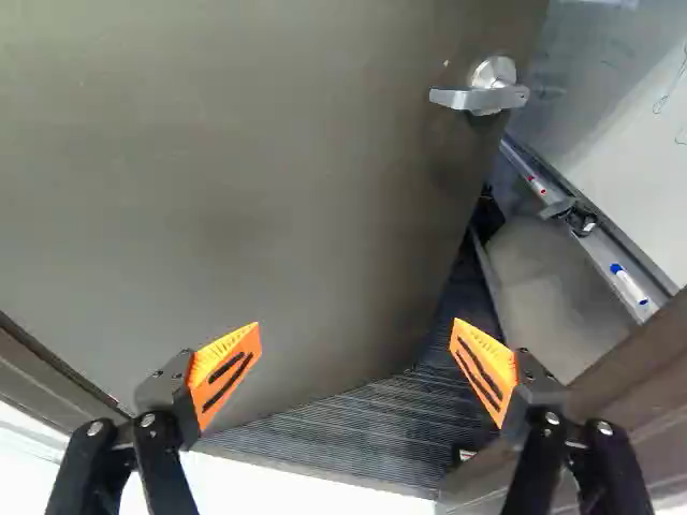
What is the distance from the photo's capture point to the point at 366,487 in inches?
32.14

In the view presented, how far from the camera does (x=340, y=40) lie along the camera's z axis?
32.6cm

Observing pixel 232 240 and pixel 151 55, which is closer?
pixel 151 55

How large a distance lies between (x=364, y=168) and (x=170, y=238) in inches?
13.53

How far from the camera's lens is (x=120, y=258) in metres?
0.412

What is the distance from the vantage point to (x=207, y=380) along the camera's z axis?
0.127 meters

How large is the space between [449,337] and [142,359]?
1.147 metres

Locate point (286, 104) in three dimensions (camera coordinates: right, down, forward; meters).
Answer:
(-0.088, -0.224, 0.352)

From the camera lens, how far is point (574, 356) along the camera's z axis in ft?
2.896

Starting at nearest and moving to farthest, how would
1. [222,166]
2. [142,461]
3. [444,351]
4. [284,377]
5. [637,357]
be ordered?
[142,461] < [637,357] < [222,166] < [284,377] < [444,351]

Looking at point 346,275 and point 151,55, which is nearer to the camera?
point 151,55

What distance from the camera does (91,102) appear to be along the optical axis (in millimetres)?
287

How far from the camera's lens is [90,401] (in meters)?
0.572

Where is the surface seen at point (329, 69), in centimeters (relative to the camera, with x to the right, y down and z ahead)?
(-2.8, -26.6, 34.1)

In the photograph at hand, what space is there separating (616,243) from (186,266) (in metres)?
1.005

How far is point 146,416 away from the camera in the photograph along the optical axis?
10.0 centimetres

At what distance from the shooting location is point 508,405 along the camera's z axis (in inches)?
4.61

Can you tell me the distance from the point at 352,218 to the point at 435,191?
18.3 cm

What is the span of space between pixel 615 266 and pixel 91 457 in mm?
889

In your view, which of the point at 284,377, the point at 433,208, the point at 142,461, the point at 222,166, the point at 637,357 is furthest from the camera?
the point at 284,377

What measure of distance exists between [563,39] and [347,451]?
170.1 centimetres

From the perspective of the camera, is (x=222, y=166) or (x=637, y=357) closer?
(x=637, y=357)

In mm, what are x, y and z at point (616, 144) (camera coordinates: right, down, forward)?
(722, -332, 663)
